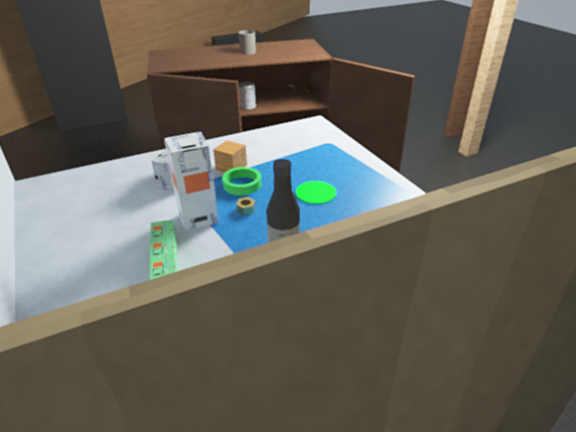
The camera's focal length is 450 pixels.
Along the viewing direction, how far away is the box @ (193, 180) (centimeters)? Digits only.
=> 91.7
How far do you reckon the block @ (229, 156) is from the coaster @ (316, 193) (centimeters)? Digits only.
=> 23.9
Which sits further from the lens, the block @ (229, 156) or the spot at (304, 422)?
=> block @ (229, 156)
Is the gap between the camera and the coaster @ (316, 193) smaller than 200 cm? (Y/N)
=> Y
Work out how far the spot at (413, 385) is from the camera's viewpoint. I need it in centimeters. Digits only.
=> 51.1
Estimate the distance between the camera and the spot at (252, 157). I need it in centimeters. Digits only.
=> 124.4
